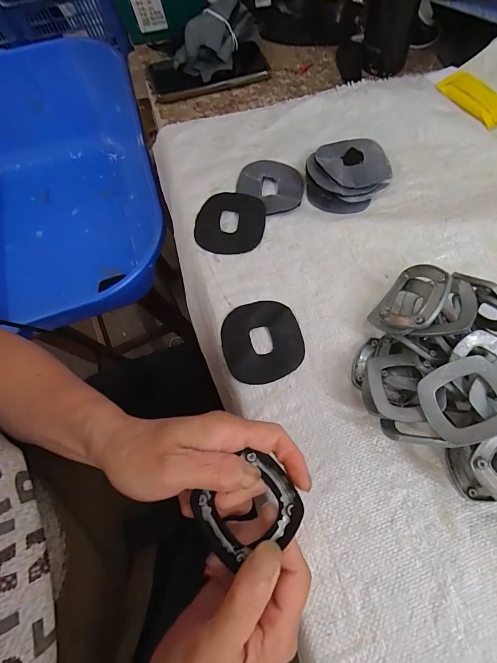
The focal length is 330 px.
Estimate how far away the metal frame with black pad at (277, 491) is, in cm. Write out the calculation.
Edge pixels: (238, 454), (292, 540)
Real size ~ 6.2 cm
Size in the image = sqrt((292 - 238)**2 + (540 - 454)**2) = 102 px
Distance = focal length * real size / size in the image = 330 * 6.2 / 102 = 20.1 cm
